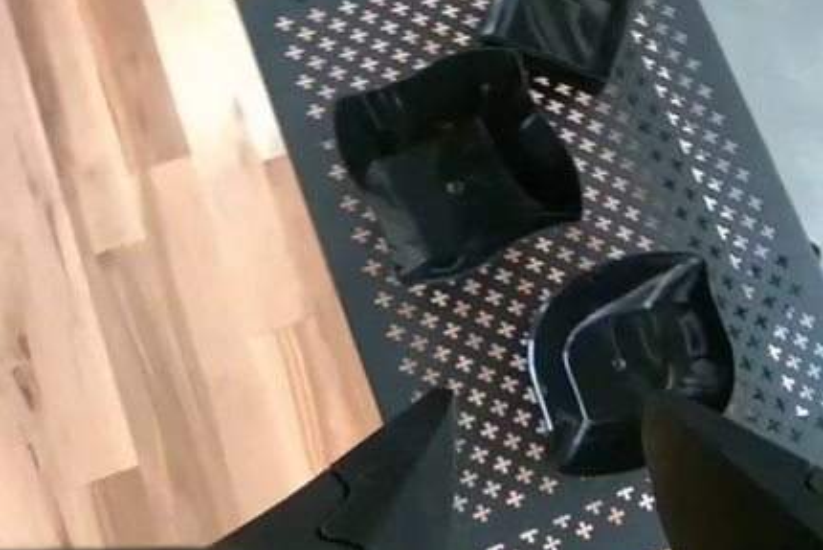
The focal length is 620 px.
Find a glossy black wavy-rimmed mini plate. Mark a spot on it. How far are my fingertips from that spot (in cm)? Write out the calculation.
Where the fingertips would meet: pixel (561, 410), depth ≈ 10.9 cm
Glossy black wavy-rimmed mini plate: pixel (456, 158), depth ≈ 29.3 cm
Ahead = object depth − fingertip depth = 29.3 − 10.9 = 18.4 cm
Right of the fingertips ≈ -3.2 cm
Down from the fingertips ≈ -8.7 cm
Total distance = √(ahead² + right² + down²) = √(18.4² + (-3.2)² + (-8.7)²) = 20.6 cm
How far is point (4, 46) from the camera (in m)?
0.431
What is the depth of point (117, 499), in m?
0.390
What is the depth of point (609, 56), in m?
0.291
